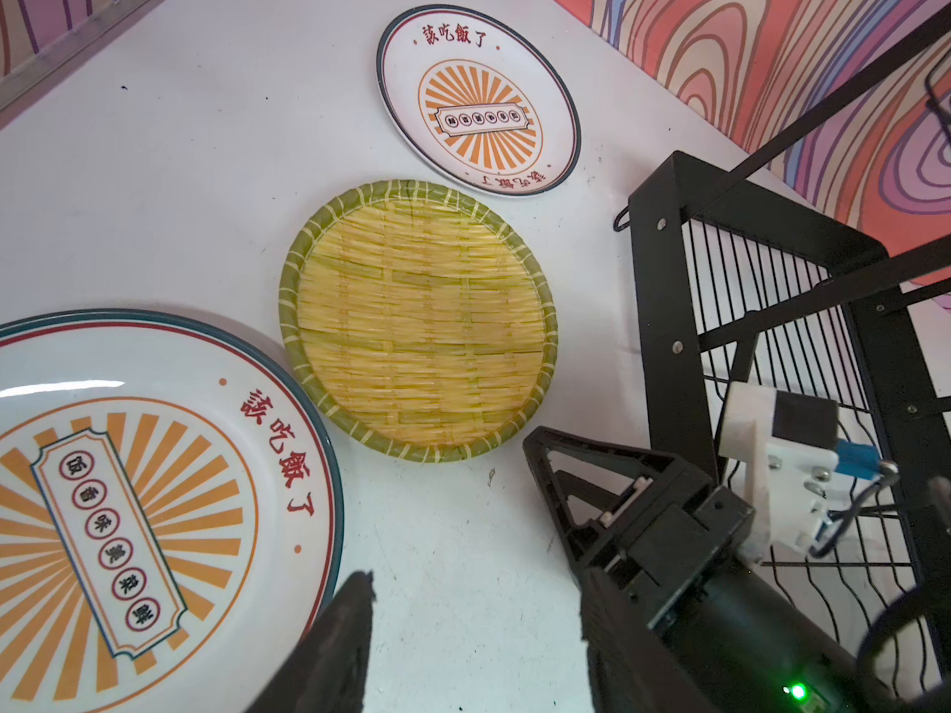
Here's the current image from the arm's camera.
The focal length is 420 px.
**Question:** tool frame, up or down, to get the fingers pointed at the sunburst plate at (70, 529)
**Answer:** down

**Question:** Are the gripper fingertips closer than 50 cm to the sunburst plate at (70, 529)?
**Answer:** yes

